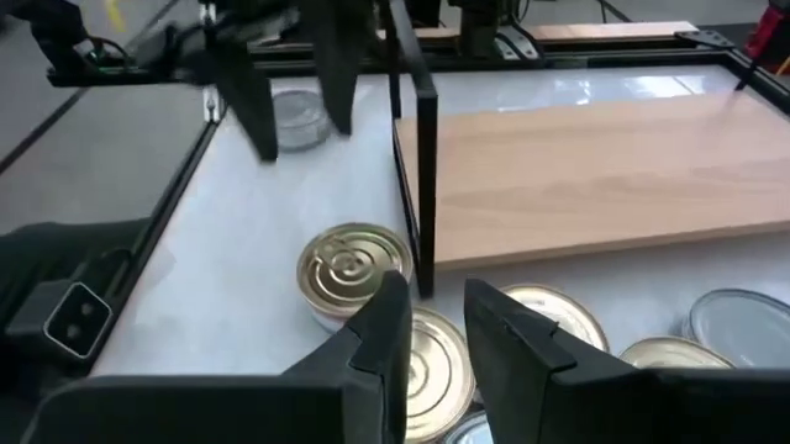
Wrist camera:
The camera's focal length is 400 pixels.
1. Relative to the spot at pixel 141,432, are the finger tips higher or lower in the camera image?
higher
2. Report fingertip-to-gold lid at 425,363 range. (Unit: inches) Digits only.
5.7
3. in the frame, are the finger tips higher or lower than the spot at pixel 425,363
higher
